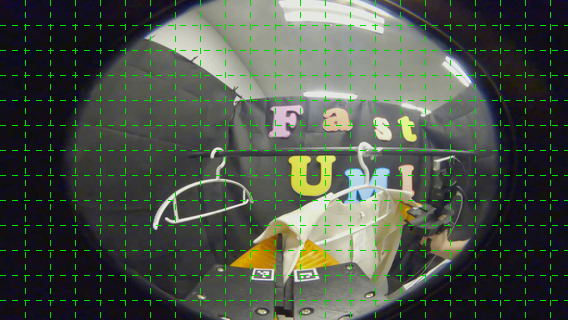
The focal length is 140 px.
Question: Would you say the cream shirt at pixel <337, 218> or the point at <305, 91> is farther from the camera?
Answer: The point at <305, 91>

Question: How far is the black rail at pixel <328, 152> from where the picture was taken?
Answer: Around 28.7 cm

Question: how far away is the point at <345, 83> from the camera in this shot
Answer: Around 211.1 cm

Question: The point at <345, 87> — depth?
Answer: Around 222.9 cm

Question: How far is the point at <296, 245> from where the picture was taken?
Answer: Around 10.3 cm

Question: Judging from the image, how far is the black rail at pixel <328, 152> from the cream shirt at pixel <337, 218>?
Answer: Around 15.5 cm

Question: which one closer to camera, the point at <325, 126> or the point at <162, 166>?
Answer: The point at <162, 166>

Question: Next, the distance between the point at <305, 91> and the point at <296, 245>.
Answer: Around 307.7 cm

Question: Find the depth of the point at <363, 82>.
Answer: Around 192.3 cm

